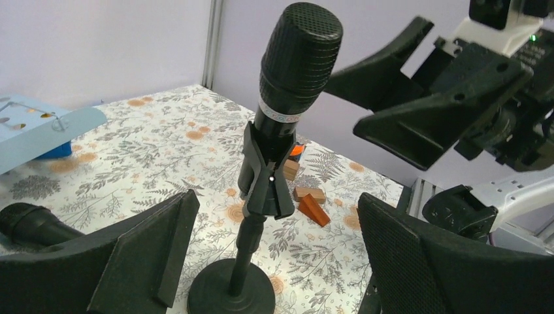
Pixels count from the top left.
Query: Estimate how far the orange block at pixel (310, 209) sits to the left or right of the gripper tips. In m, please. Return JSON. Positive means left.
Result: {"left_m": -0.062}
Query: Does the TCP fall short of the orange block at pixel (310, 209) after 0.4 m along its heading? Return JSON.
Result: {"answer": false}
